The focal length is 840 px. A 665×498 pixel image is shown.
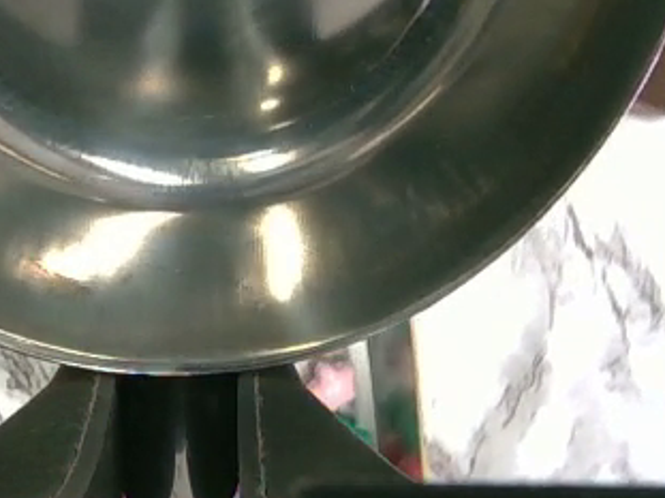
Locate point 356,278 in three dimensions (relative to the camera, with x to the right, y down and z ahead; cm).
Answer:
(0.3, 0.4, 11.7)

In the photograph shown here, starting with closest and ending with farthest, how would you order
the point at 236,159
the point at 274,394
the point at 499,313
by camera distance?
the point at 274,394 → the point at 236,159 → the point at 499,313

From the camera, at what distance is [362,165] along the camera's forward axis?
126mm

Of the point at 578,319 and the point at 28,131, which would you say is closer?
the point at 28,131

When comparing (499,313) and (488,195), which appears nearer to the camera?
(488,195)

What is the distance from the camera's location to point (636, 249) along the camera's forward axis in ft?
1.473

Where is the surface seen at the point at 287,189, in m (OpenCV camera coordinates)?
(-0.007, -0.009, 0.124)

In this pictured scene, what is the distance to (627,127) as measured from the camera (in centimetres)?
43.1

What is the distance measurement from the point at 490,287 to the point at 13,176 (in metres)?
0.330

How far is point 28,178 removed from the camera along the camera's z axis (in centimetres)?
11.6

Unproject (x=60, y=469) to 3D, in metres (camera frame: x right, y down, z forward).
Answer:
(-0.027, 0.022, 0.080)

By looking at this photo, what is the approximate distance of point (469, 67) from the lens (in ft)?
0.415

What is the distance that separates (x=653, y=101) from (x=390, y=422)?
180mm

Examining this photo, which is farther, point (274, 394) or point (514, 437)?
point (514, 437)

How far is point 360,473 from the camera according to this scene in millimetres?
81

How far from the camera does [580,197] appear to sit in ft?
1.407

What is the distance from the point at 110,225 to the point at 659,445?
0.438 metres

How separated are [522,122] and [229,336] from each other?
50 mm

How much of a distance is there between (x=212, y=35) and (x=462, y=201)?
44 mm

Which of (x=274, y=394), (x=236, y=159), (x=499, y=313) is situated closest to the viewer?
(x=274, y=394)

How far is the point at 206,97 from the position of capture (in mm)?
125

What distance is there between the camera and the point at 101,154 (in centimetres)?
12.1
